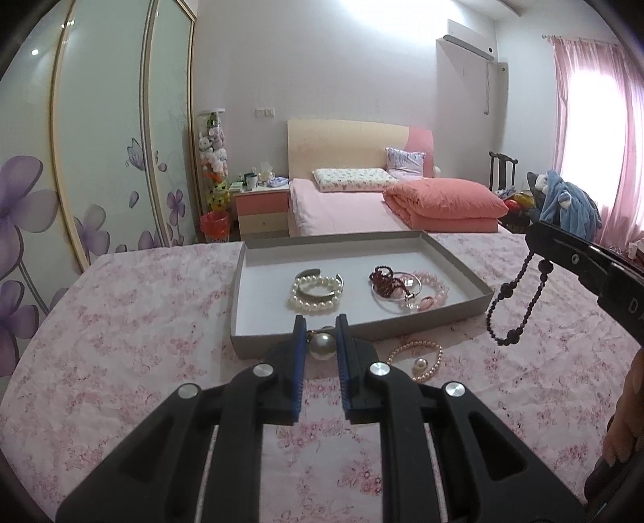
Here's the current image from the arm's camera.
- Can you tell how far the pink bed at pixel column 346, row 209 is from the camera (feet)? Format: JSON
- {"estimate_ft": 5.0}
- distance camera the spot at column 490, row 262
In feet, please. Format: JSON
- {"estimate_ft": 1.3}
- Does the shallow grey cardboard tray at pixel column 455, row 262 or the spot at column 364, row 135 sit farther from the camera? Format: JSON
- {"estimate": "spot at column 364, row 135"}
